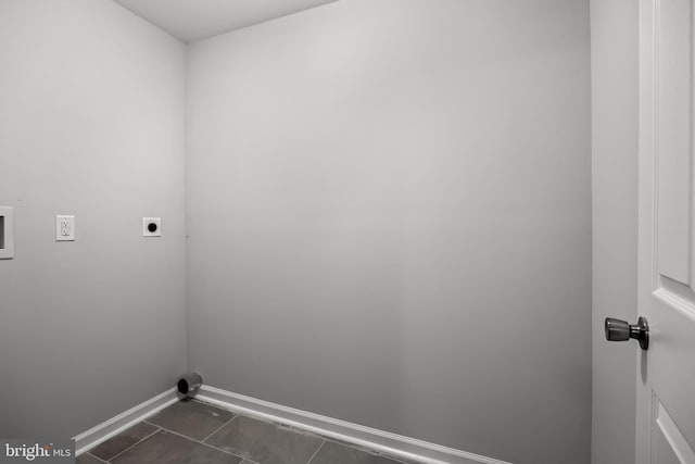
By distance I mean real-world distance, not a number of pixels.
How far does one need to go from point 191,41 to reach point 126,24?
1.35 ft

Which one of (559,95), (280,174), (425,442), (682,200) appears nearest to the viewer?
(682,200)

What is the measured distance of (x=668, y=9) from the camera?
54 centimetres

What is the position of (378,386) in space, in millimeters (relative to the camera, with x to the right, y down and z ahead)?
(166, 826, 1649)

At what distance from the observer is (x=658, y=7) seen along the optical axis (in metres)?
0.58

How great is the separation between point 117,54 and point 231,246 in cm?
127

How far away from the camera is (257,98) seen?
192cm

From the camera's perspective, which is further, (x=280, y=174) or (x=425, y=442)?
(x=280, y=174)

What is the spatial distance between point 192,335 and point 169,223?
0.80 metres

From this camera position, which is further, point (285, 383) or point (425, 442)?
point (285, 383)

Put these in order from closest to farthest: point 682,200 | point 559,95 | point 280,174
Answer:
1. point 682,200
2. point 559,95
3. point 280,174

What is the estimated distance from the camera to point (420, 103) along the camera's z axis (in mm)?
1548

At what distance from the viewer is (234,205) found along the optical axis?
2.00 meters

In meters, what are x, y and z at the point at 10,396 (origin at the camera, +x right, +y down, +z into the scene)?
(-1.52, 0.74, 1.38)

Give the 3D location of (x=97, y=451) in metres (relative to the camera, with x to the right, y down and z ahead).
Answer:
(-1.30, 1.14, 1.59)

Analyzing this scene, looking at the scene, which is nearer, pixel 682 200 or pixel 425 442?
pixel 682 200

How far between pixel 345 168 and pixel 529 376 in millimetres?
1332

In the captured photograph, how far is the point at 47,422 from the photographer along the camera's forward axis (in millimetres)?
1485

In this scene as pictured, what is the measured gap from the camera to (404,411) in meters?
1.59

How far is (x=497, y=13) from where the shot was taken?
1.41 m

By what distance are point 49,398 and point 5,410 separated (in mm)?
147

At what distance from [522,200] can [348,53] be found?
1188mm

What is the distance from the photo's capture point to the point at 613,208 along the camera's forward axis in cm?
101
